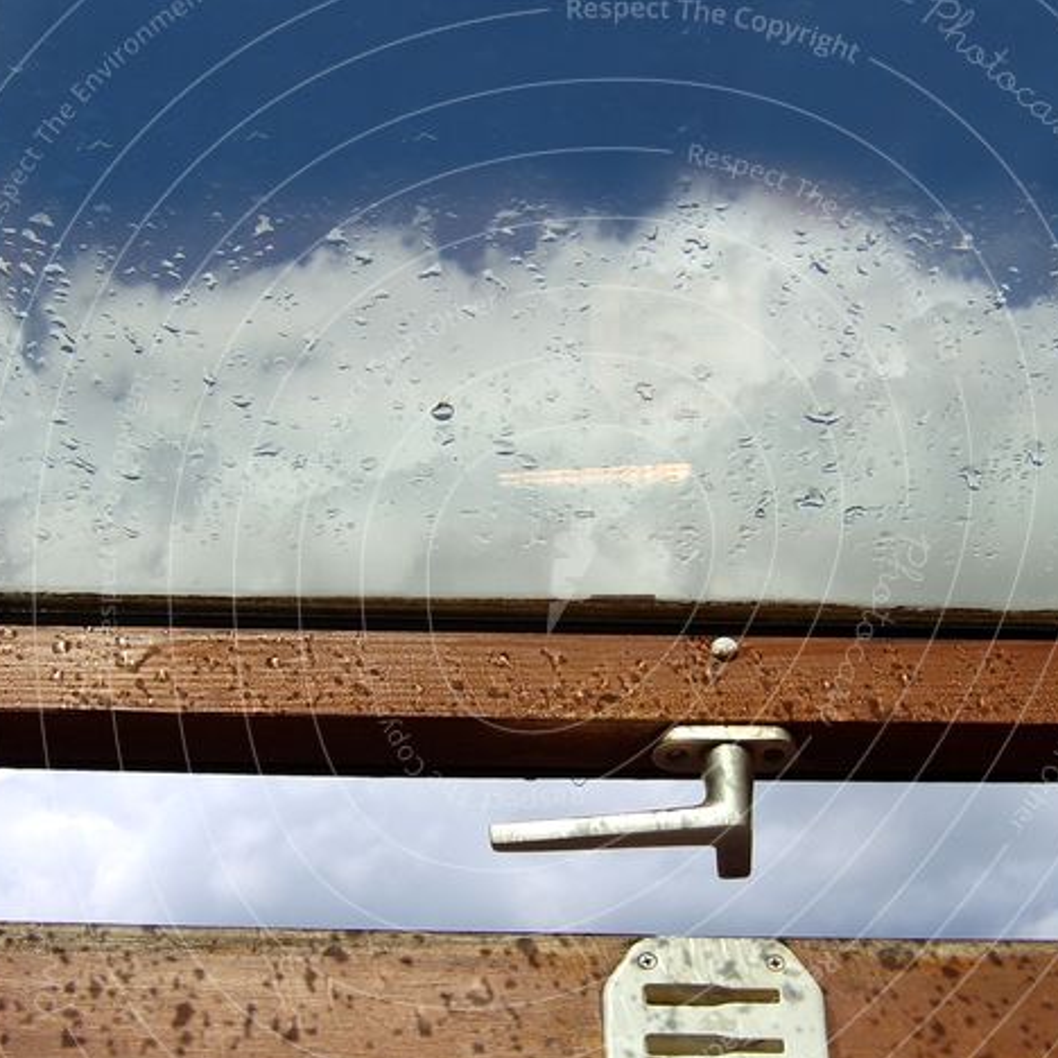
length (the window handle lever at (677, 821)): 11.4 cm
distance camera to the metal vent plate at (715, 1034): 77.4 cm
